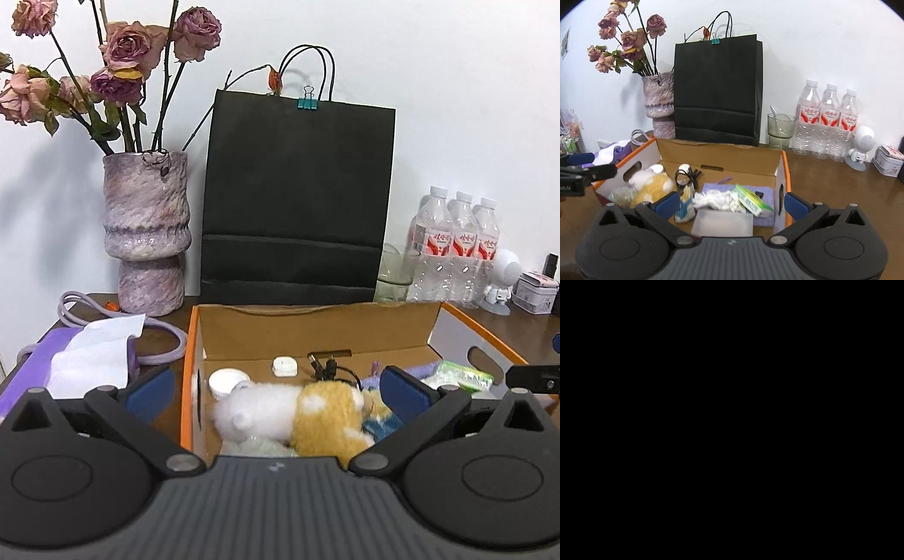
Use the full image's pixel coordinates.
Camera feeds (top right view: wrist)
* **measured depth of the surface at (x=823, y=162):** 42.7 cm
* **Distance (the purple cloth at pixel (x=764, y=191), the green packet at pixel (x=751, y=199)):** 7.9 cm
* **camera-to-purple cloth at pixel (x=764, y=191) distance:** 30.9 cm
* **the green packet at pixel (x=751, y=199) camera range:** 23.7 cm
